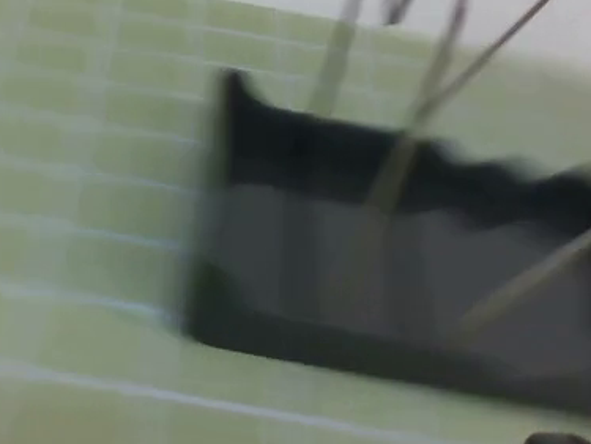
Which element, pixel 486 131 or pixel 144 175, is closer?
pixel 144 175

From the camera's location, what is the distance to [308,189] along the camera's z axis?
0.44 meters

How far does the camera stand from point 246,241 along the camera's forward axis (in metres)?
0.40

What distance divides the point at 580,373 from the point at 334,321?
91mm

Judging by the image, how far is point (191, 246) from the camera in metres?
0.38

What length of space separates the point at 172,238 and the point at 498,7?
0.31 m

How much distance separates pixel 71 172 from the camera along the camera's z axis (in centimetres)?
40.5

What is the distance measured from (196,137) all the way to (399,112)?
12.9 centimetres

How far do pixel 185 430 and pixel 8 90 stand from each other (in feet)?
0.71

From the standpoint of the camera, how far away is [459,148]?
50.4cm

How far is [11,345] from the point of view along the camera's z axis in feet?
1.03

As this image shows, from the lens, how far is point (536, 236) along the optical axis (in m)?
0.46

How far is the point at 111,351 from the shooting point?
0.32 m

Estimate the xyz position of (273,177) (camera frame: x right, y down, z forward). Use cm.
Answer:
(-1.0, -2.1, 44.5)

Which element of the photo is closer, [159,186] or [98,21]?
[159,186]

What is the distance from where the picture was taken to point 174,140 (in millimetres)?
446

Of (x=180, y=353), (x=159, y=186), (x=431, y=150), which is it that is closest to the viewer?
(x=180, y=353)

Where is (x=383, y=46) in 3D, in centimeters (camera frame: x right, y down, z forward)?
(5.3, -10.7, 59.0)

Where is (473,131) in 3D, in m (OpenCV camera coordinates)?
(0.096, -0.049, 0.530)

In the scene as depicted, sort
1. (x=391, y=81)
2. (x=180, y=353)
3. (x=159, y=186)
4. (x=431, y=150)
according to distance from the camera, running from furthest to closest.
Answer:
(x=391, y=81)
(x=431, y=150)
(x=159, y=186)
(x=180, y=353)

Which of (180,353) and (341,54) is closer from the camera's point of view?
(180,353)

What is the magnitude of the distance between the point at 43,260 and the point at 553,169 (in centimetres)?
28.6

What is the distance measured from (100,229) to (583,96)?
341mm
